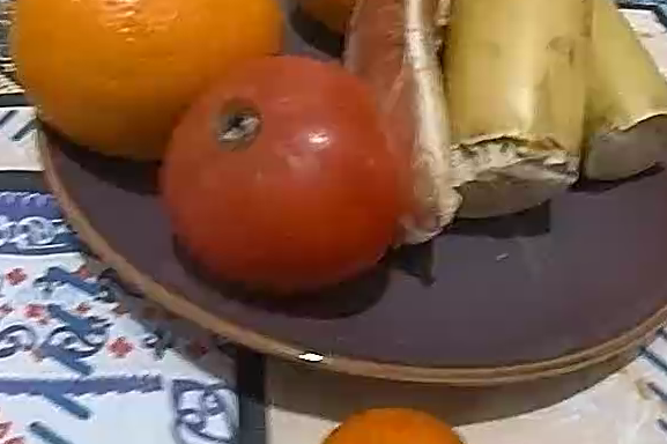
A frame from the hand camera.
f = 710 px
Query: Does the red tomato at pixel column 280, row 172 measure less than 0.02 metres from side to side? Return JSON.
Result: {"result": false}
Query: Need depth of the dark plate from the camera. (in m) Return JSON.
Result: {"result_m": 0.171}
